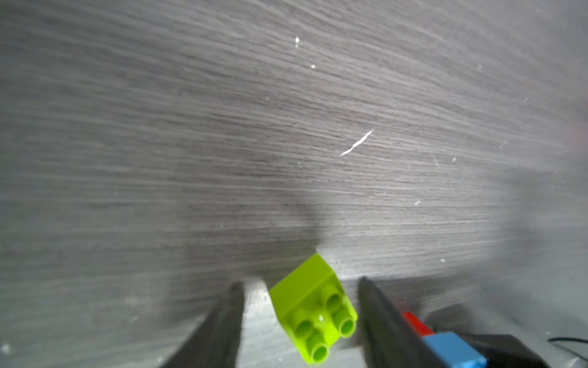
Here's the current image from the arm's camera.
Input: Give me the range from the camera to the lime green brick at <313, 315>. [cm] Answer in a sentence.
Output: From the lens, the lime green brick at <313, 315> is about 9.2 centimeters away.
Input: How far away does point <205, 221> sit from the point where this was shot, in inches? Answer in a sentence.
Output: Point <205, 221> has a depth from the camera of 3.5 inches.
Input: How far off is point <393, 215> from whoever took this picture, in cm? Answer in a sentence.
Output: From the viewpoint of this photo, point <393, 215> is 12.9 centimeters away.
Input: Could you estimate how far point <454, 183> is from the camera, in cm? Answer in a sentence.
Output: Point <454, 183> is at a depth of 14.7 centimeters.
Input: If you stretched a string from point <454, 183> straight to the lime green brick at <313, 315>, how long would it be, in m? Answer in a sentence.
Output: Taking depth into account, point <454, 183> and the lime green brick at <313, 315> are 0.129 meters apart.
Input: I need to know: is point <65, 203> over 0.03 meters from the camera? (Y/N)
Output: Y
